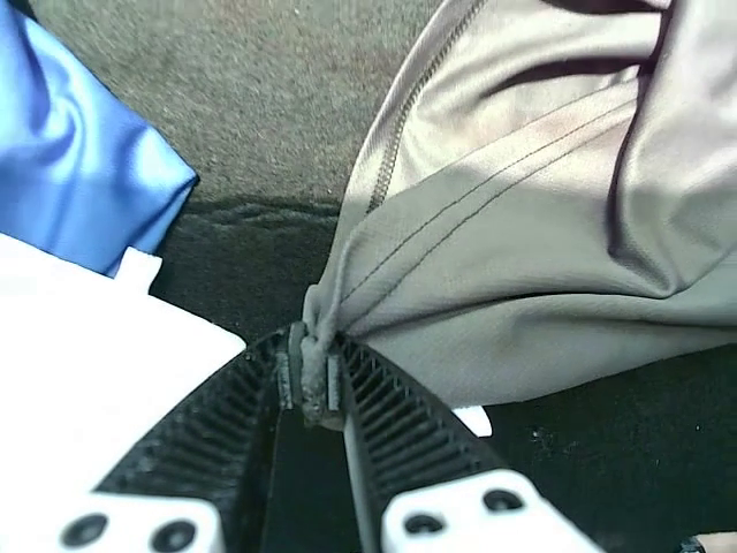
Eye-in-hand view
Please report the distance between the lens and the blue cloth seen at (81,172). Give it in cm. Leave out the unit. 20.0
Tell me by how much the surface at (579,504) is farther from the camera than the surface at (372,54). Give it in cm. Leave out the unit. 6.2
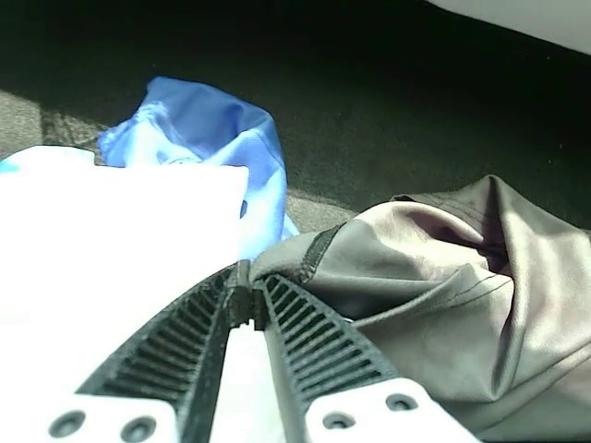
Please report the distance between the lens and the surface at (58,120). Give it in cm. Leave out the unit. 35.6
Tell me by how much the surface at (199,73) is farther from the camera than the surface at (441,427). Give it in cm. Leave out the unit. 29.3
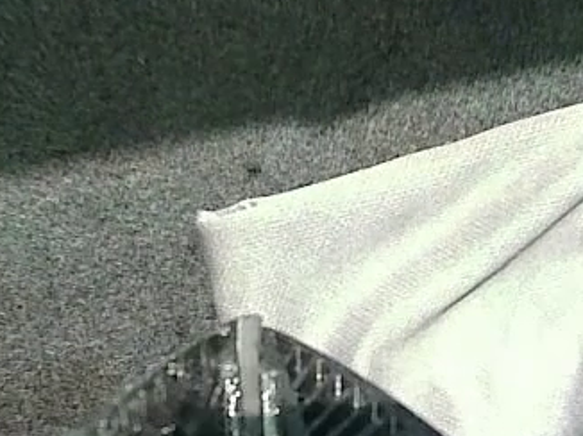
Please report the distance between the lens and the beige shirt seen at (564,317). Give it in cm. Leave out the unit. 24.3
